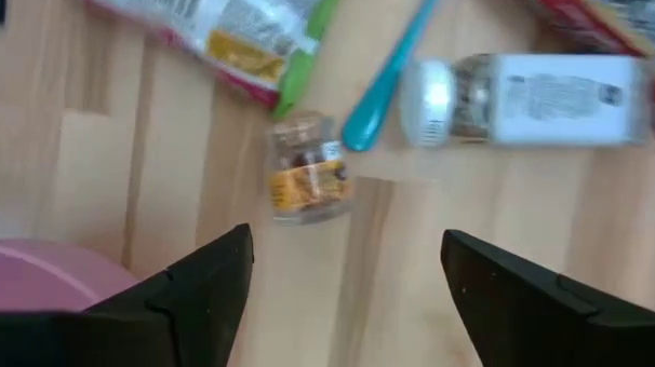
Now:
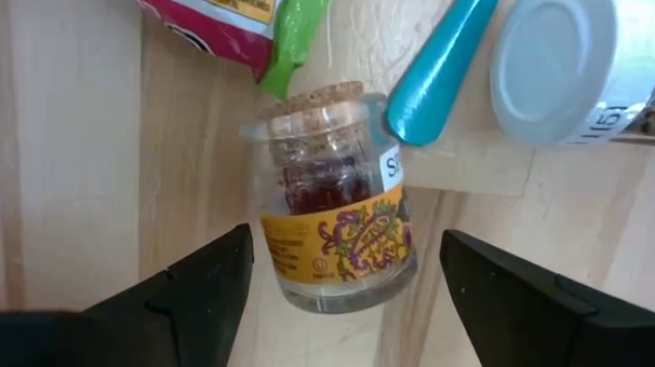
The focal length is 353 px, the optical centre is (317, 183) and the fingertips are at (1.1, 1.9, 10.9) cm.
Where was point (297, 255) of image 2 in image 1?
[283, 192]
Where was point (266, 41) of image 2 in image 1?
[275, 92]
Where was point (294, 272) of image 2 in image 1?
[282, 203]
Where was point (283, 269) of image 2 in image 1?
[277, 203]
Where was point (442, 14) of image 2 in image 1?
[377, 79]
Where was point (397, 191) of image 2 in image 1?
[334, 162]
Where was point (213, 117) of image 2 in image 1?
[247, 137]
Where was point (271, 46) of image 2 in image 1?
[278, 95]
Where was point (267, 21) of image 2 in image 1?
[276, 82]
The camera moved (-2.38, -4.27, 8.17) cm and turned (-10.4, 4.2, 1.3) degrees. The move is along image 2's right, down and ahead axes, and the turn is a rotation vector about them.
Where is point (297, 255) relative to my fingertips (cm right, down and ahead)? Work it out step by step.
In image 1: (283, 192)
Lens distortion: small
With the camera's turn undone = (283, 192) rotated by (10.4, -4.2, -1.3) degrees = (255, 128)
Parallax in y = 128 - 255 = -127 px
Pixels from centre = 128 - 183 = -55 px
Depth = (focal length · move down - pixels from centre · move ahead) / parallax = (353 · (-4.27) - (-55) · 8.17) / (-127) = (-1507.31 - (-449.35)) / (-127) = -1057.96 / (-127) = 8.3 cm
Right of the camera = (x - centre x) · depth / focal length = (297 - 317) · 8.3 / 353 = -0.5 cm
Down from the camera = (y - centre y) · depth / focal length = (255 - 183) · 8.3 / 353 = 1.7 cm
Offset = (right, down, depth) - fingertips = (-0.5, 1.7, 8.3) - (1.1, 1.9, 10.9) = (-1.6, -0.2, -2.6) cm
Between the fingers? maybe
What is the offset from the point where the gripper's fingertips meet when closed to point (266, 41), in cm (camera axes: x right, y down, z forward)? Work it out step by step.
In image 1: (275, 92)
Lens distortion: small
With the camera's turn undone = (275, 92) rotated by (10.4, -4.2, -1.3) degrees = (242, 19)
Parallax in x = 242 - 266 = -24 px
Pixels from centre = 242 - 317 = -75 px
Depth = (focal length · move right - pixels from centre · move ahead) / parallax = (353 · (-2.38) - (-75) · 8.17) / (-24) = (-840.14 - (-612.75)) / (-24) = -227.39 / (-24) = 9.5 cm
Right of the camera = (x - centre x) · depth / focal length = (266 - 317) · 9.5 / 353 = -1.4 cm
Down from the camera = (y - centre y) · depth / focal length = (41 - 183) · 9.5 / 353 = -3.8 cm
Offset = (right, down, depth) - fingertips = (-1.4, -3.8, 9.5) - (1.1, 1.9, 10.9) = (-2.5, -5.7, -1.4) cm
Between the fingers? no
